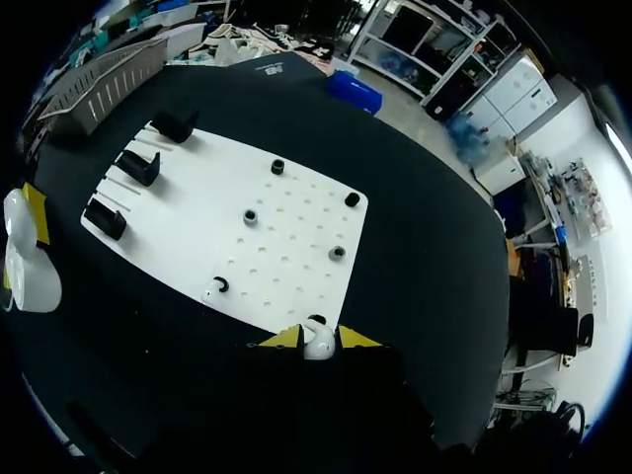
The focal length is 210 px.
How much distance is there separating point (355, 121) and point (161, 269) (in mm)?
311

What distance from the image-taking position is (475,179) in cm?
192.9

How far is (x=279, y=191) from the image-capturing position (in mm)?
188

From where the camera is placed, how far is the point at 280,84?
0.846 ft

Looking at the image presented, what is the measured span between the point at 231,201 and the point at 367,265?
0.468ft

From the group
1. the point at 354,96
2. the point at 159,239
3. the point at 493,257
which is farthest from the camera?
the point at 354,96

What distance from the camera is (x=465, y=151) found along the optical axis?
1.84 m

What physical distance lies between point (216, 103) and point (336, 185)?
8.25 inches

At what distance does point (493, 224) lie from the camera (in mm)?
334

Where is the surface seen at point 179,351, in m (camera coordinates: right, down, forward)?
(-0.117, 0.086, 0.128)

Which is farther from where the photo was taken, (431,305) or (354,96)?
(354,96)

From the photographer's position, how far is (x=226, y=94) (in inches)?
8.67

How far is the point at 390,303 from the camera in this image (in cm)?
19.8

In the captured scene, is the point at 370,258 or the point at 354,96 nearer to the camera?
the point at 370,258

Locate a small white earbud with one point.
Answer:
(318,342)

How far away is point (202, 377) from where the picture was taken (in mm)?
128

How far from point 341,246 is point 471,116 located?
3067mm

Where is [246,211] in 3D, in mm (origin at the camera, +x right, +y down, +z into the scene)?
(-60, -29, 160)
